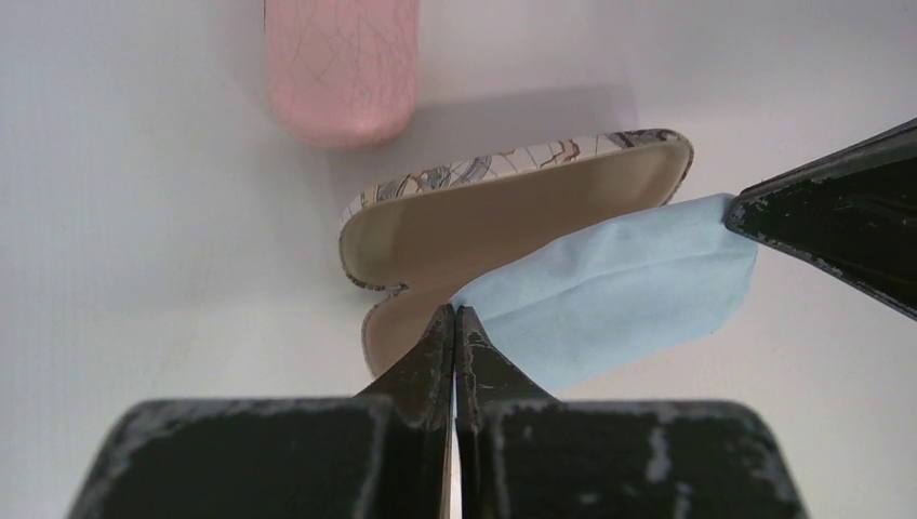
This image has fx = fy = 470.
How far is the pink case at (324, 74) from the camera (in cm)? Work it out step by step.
Physical span ≈ 5.9 cm
Opposite edges: (267, 74), (417, 74)
Apparent span = 417 − 267 = 150 px
Depth = focal length × physical span ÷ apparent span = 470 × 5.9 ÷ 150 = 18.5 cm
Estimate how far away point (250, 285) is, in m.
0.204
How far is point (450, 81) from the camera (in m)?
0.227
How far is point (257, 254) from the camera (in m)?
0.205
